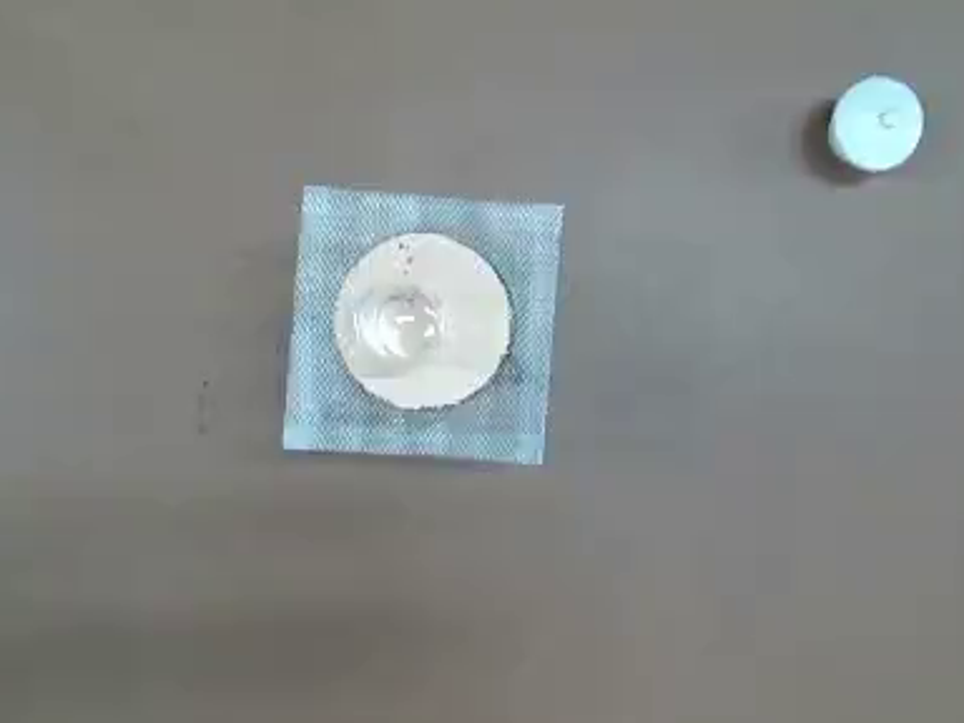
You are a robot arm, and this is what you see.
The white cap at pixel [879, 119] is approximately 2.1 inches in width.
